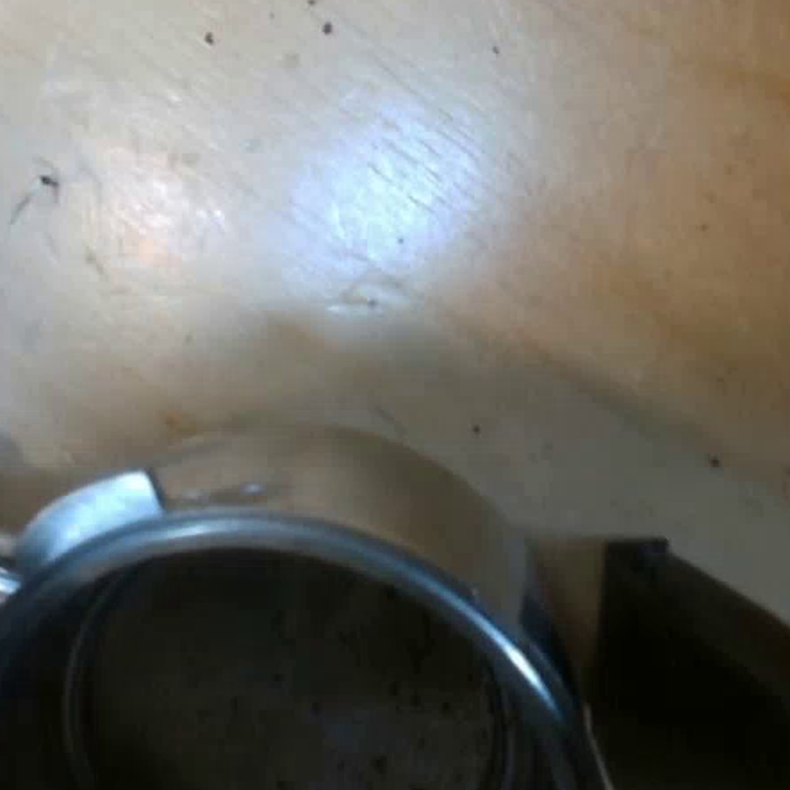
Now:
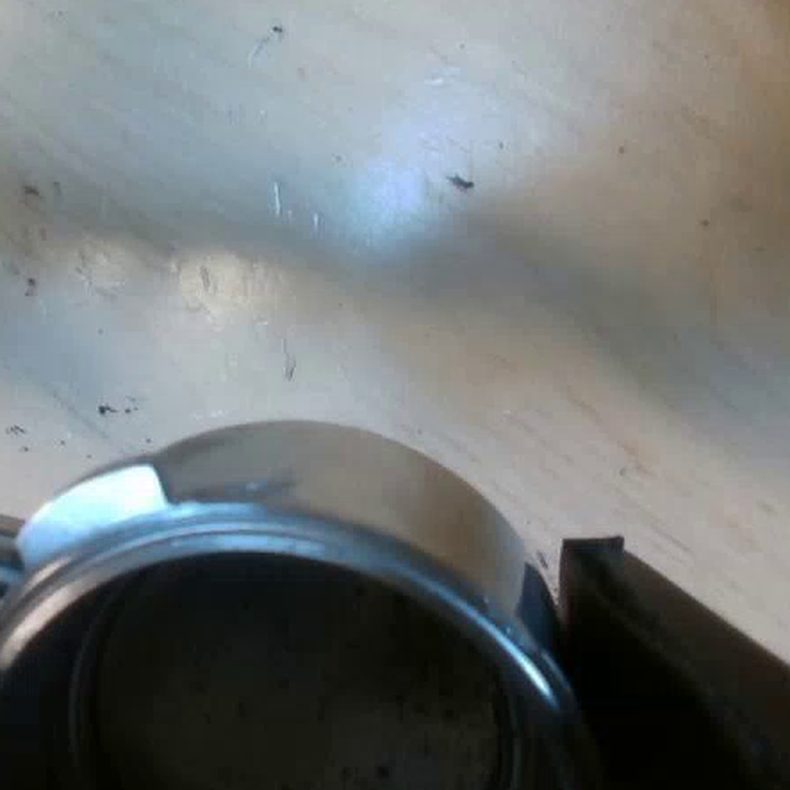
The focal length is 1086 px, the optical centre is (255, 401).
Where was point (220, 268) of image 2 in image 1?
out of view
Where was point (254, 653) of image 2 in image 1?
moved
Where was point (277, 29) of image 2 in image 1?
[48, 184]
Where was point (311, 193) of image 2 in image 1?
hidden
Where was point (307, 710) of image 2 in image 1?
moved
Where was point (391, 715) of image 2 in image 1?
moved
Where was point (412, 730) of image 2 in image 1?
moved
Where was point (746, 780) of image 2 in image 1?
on the gripper
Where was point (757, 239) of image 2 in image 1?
out of view
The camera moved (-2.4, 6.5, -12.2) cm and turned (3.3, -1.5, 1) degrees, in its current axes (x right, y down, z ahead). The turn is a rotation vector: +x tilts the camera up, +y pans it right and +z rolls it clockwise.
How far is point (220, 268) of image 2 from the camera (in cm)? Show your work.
In image 1: out of view, so can't triangulate
Depth by eye ≈ 25.4 cm
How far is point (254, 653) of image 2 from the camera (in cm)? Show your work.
In image 1: it moved, so can't triangulate
Depth by eye ≈ 12.1 cm
